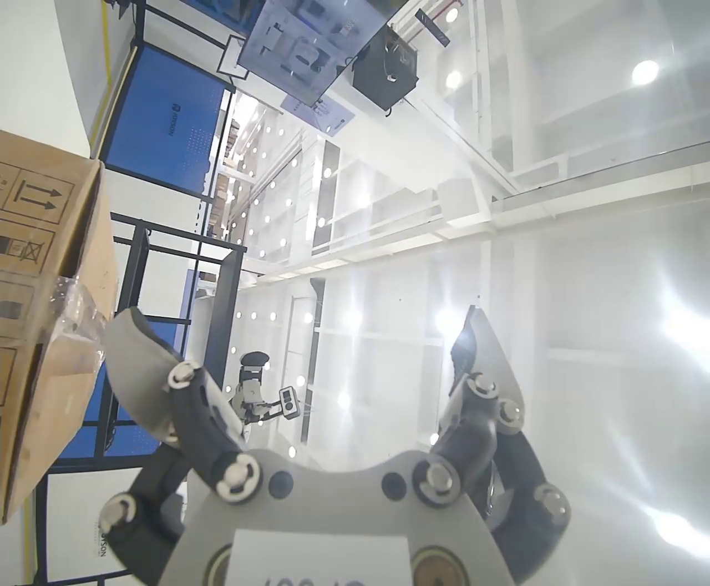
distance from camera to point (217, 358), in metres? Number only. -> 1.08
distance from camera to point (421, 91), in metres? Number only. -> 3.98
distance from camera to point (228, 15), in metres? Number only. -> 2.32
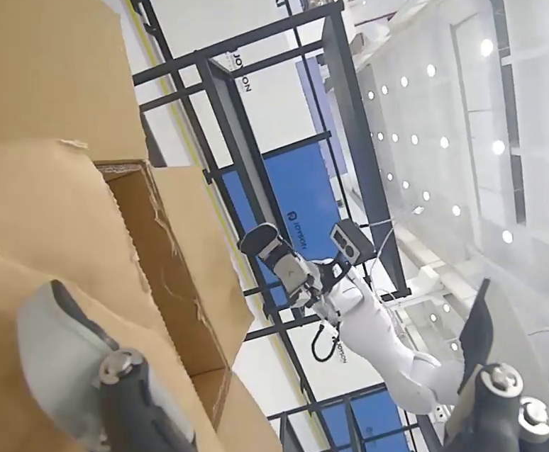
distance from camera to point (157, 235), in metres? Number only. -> 0.34
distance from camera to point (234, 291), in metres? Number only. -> 0.46
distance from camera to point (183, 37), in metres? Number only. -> 2.98
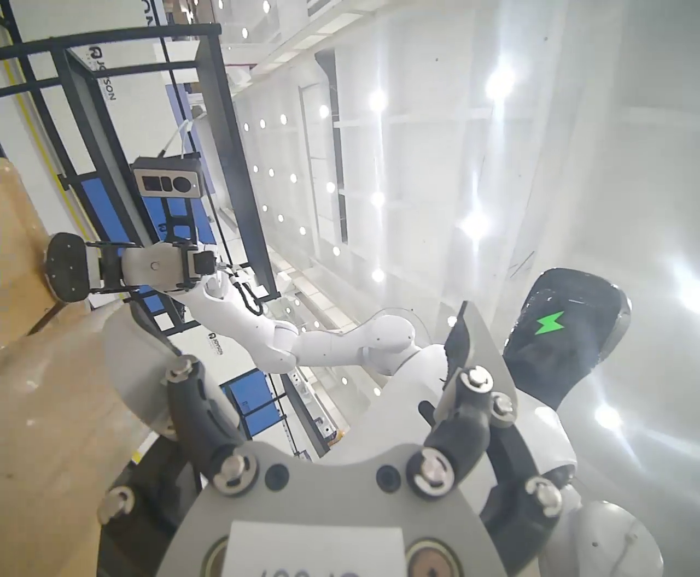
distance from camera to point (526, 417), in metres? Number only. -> 0.38
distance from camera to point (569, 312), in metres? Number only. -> 0.45
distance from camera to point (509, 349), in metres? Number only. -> 0.52
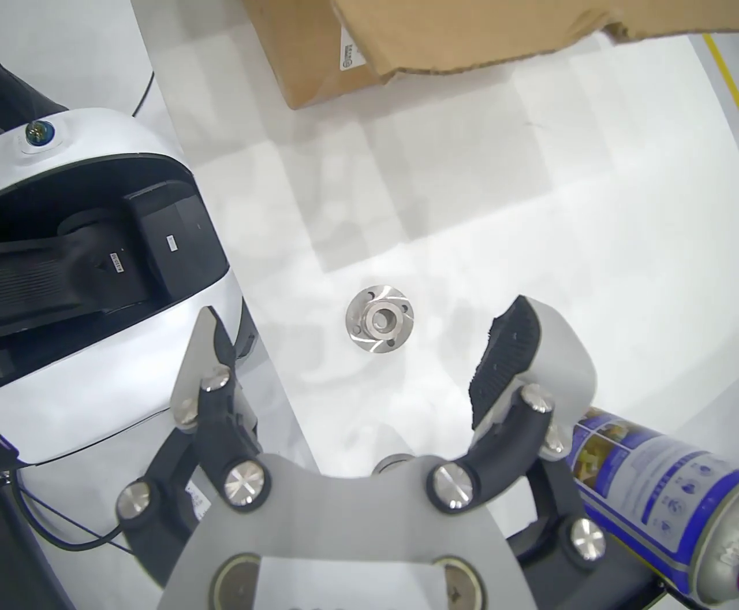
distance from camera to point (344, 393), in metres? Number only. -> 0.23
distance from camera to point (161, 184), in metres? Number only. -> 0.56
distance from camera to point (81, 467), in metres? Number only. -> 0.72
